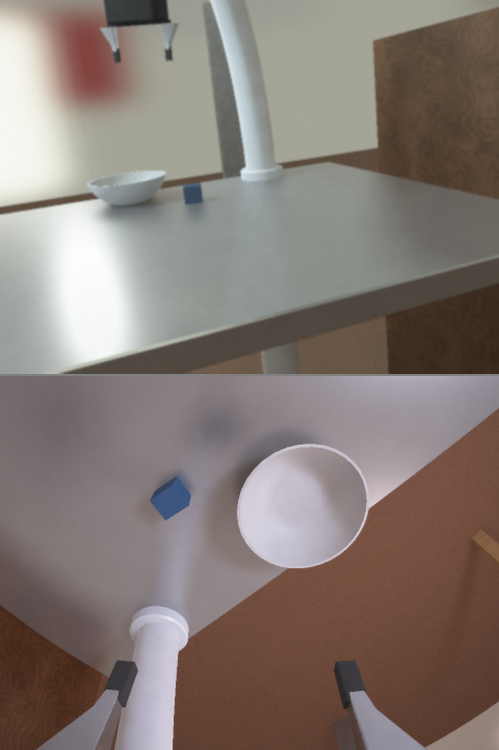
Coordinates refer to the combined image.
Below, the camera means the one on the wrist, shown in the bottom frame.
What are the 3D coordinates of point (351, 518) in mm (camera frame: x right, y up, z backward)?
(119, 52, -347)

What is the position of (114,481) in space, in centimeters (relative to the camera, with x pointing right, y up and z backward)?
(-15.7, 9.4, -32.5)

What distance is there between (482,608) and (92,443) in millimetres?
2203

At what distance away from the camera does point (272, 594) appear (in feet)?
4.457

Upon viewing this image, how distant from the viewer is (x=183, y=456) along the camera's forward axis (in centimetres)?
31.9

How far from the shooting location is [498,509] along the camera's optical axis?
120.9 cm

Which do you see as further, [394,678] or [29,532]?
[394,678]

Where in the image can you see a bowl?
(302,506)

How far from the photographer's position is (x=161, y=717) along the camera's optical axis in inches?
11.78

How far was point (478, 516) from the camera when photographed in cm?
122.5

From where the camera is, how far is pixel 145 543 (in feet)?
1.229

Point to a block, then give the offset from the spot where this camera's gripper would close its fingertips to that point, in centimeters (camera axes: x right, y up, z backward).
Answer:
[171, 498], offset (-7.5, 11.7, -17.9)

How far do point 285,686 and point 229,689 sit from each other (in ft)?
1.126

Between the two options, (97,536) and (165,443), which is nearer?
(165,443)

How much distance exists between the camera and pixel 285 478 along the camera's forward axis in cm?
34.0

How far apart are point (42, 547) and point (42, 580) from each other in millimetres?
61

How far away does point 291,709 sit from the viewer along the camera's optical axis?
1.963m

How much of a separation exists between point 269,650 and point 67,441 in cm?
145.0

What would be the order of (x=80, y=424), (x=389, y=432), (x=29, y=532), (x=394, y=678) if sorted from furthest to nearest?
1. (x=394, y=678)
2. (x=29, y=532)
3. (x=389, y=432)
4. (x=80, y=424)
